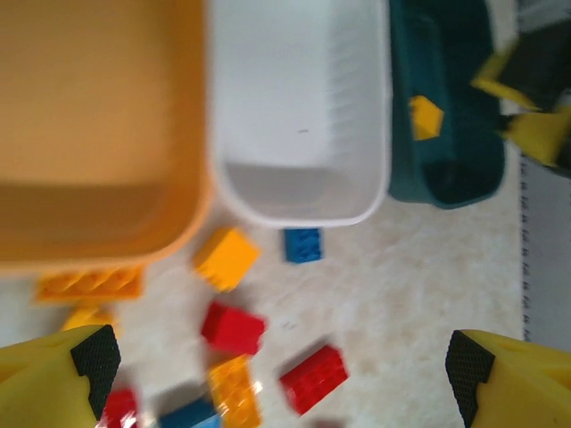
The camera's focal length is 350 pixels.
The approach-axis offset between the TCP and the yellow brick located at column 227, row 256 is 156 millimeters.
In the wrist camera view, aligning the jaws with the white tub located at column 300, row 94 takes a move of 17 millimeters right and 31 millimeters up.
The remaining forward travel before the fingers are even with the blue lego located at column 302, row 241 is 203 millimeters.
The along-axis distance from the fingertips to the white tub located at column 300, row 94 works out to 283 millimeters.
The camera sees the orange tub located at column 103, row 185 at a depth of 248 millimeters.
The off-center distance of the orange tub located at column 103, row 185 from the gripper centerline is 127 millimeters left.
